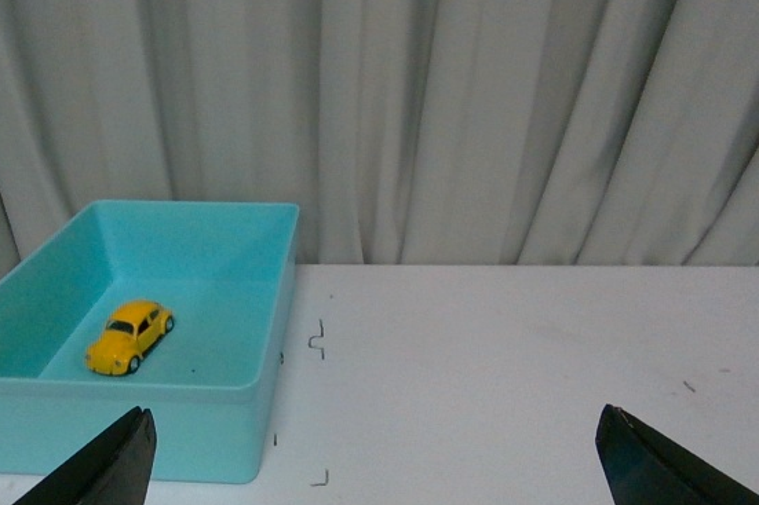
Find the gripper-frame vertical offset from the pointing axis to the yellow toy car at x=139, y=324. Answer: down: 20.7 centimetres
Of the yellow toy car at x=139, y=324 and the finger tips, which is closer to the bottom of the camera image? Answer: the finger tips
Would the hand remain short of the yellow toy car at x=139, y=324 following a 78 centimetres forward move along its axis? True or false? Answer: false
